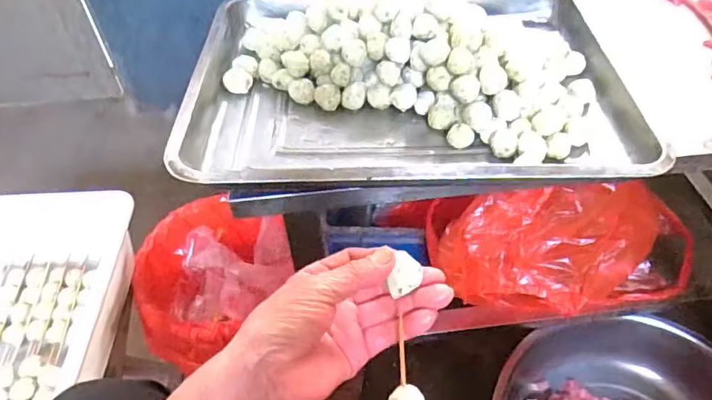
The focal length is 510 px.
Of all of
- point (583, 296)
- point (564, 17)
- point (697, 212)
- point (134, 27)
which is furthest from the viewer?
point (134, 27)

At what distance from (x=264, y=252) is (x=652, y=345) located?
0.642 m

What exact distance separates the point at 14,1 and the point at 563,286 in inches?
52.81

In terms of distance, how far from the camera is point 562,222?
0.641 metres

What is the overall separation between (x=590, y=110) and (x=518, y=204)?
0.141 metres

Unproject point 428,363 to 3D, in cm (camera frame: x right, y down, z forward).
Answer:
(12.5, 27.9, 84.5)

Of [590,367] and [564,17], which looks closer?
[564,17]

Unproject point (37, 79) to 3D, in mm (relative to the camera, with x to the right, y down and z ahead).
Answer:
(-809, -307, 1361)

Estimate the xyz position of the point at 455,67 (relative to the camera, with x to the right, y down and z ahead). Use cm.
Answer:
(9.3, -12.4, 46.8)

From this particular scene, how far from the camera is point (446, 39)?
1.626 feet

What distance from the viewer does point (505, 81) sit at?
0.480 meters

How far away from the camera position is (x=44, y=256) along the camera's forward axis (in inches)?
27.94

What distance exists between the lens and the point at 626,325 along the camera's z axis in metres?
0.791

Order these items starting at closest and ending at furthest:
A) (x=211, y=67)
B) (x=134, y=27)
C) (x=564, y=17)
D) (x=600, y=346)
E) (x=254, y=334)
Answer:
(x=254, y=334) < (x=211, y=67) < (x=564, y=17) < (x=600, y=346) < (x=134, y=27)

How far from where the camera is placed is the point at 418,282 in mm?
340

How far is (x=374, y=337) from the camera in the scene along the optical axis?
34.9 cm

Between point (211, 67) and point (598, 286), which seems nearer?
point (211, 67)

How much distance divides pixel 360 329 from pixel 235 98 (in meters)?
0.300

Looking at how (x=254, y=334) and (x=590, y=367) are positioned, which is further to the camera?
(x=590, y=367)

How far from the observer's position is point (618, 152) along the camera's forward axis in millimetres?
465

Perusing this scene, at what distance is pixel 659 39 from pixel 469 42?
1.131ft

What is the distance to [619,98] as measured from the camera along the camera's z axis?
19.17 inches

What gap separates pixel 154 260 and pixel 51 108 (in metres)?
0.764
